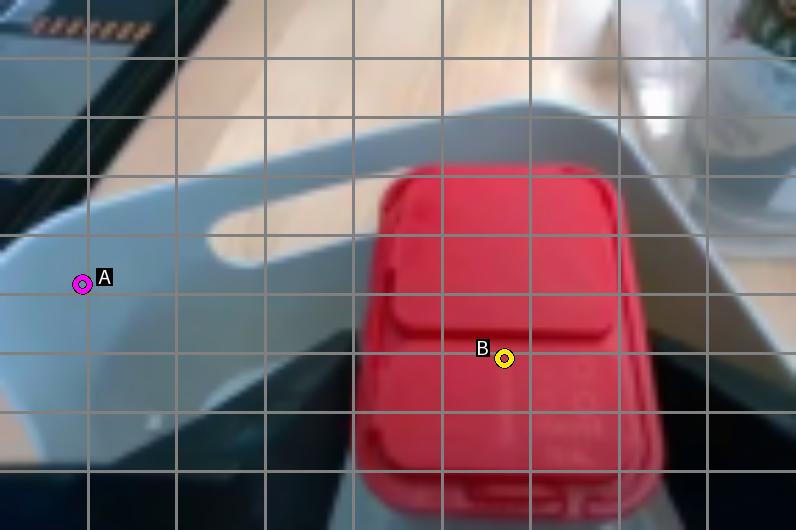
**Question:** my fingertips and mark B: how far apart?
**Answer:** Approximately 3 centimetres.

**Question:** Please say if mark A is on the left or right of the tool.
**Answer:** Easy: left.

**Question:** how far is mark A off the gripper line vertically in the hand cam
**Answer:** About 1 centimetre up.

